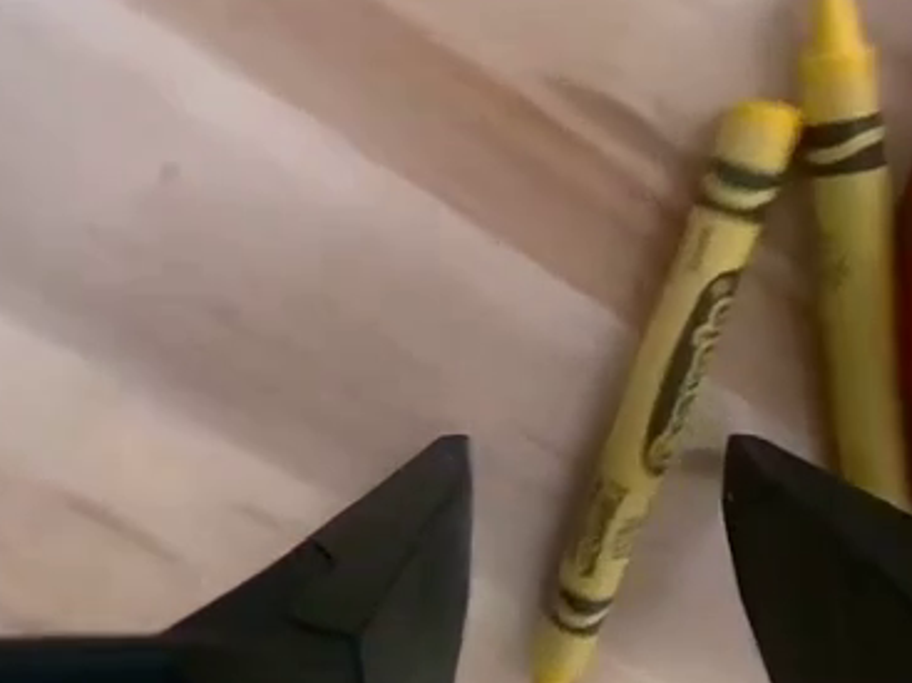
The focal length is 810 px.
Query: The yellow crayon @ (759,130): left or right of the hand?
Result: right
